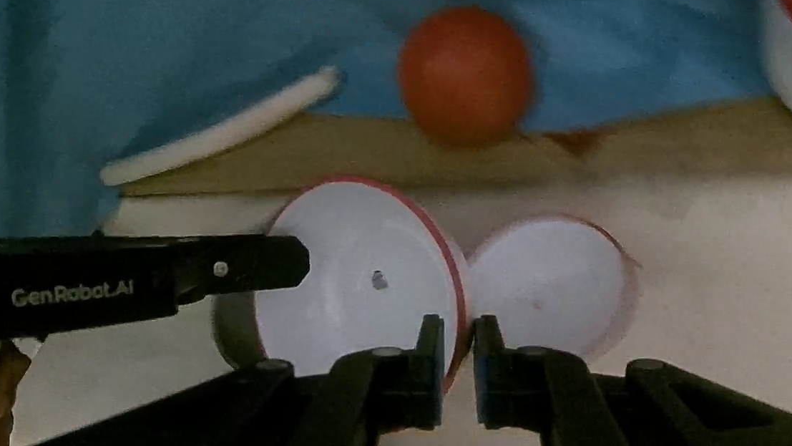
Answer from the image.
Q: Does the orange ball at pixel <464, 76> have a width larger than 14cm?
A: no
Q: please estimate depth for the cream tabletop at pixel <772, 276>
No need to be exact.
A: The cream tabletop at pixel <772, 276> sits about 23cm away.
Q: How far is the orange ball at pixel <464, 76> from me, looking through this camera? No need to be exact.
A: 24cm.
